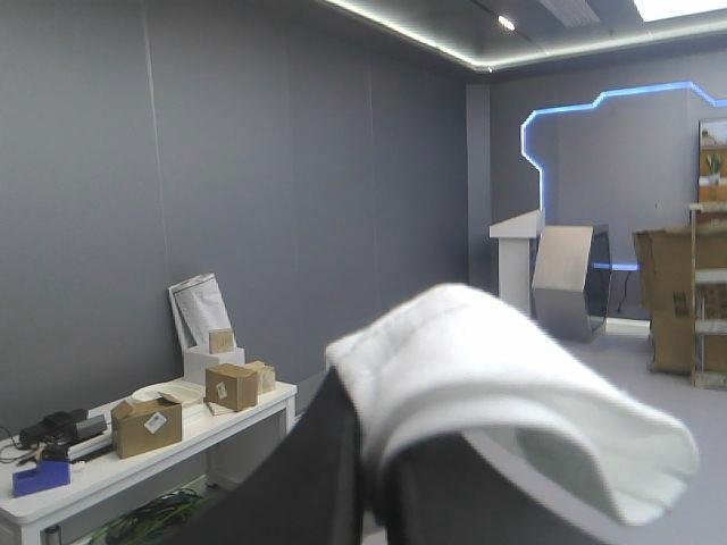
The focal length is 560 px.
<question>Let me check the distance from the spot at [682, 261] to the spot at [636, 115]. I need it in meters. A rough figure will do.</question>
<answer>1.65 m</answer>
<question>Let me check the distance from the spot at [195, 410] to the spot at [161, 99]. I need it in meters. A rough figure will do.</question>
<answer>1.52 m</answer>
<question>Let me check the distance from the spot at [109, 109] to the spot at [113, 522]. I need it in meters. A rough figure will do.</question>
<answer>1.84 m</answer>
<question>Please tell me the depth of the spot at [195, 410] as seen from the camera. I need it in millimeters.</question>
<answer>2371 mm</answer>
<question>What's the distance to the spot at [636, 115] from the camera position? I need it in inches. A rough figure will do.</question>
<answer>206 in</answer>
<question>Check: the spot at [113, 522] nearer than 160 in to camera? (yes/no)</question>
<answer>yes</answer>
